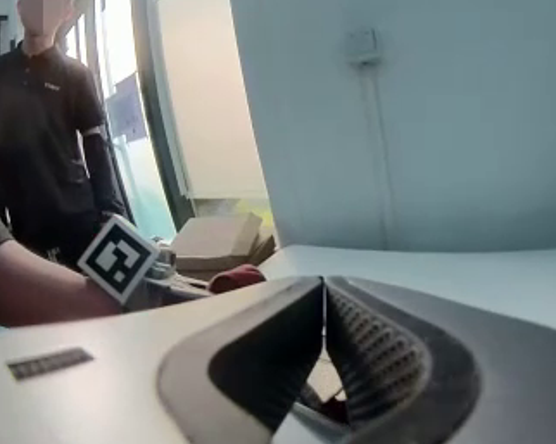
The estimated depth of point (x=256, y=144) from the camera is 0.769 meters.
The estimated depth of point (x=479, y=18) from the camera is 0.346 meters.
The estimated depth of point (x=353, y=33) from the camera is 0.501 meters.
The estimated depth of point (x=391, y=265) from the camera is 0.570 meters.
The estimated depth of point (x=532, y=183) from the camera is 0.448 meters.
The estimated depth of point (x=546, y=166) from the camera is 0.414 meters.
